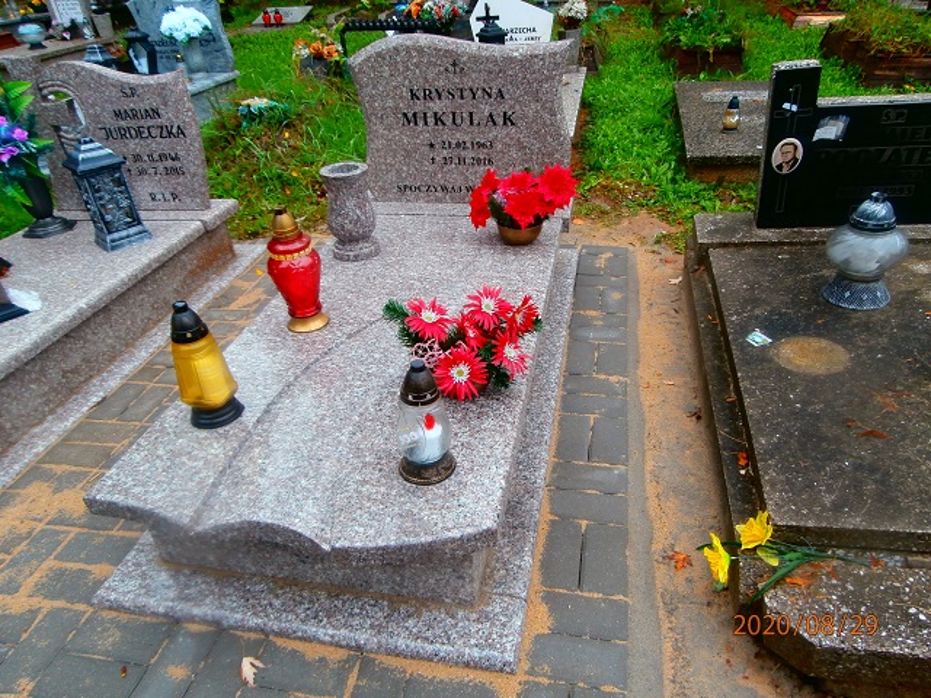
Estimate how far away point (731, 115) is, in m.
3.531
